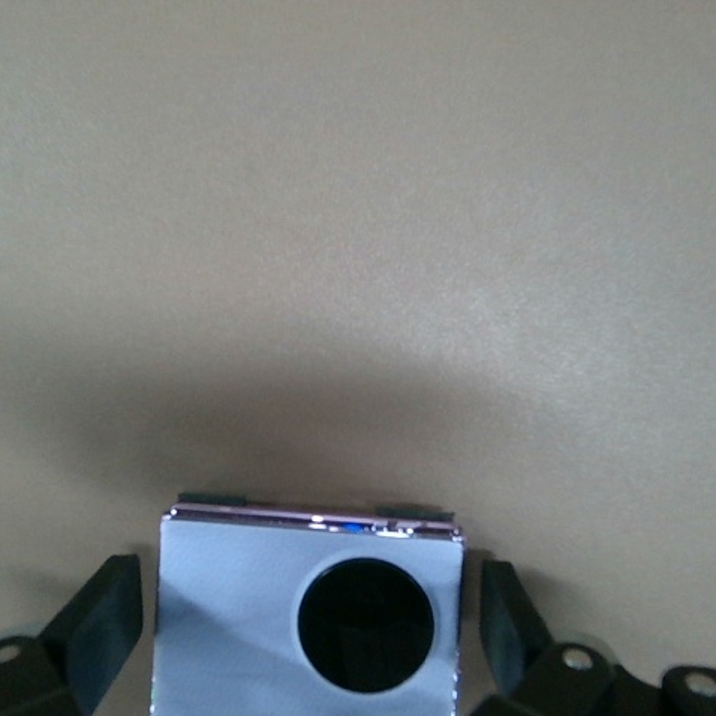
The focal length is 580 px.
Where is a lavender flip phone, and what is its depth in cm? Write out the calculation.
Location: (309, 613)
Edges: (157, 607), (458, 621)
Size in the image = sqrt((458 - 157)^2 + (621 - 607)^2) = 301 px
True size: about 7.2 cm
Depth = focal length * true size / size in the image = 580 * 7.2 / 301 = 13.9 cm
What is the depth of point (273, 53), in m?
0.156
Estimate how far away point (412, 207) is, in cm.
15.3
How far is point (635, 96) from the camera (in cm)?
15.1
